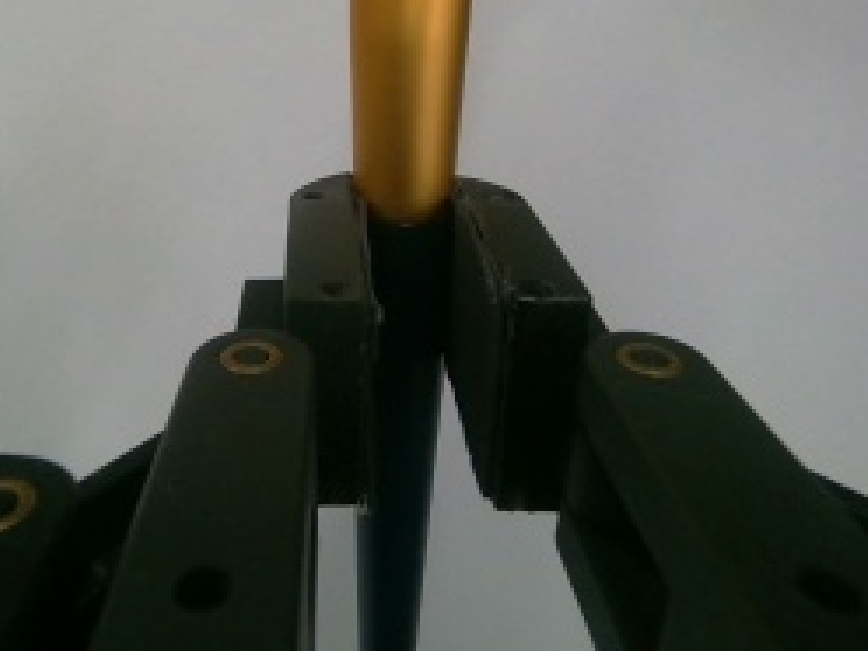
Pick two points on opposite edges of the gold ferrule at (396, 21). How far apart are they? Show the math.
True size ~ 1.3 cm
Edges: (351, 21), (467, 21)
Size in the image = 467 - 351 = 116 px
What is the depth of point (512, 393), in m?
0.075
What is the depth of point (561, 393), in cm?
7.5
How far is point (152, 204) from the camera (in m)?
0.198
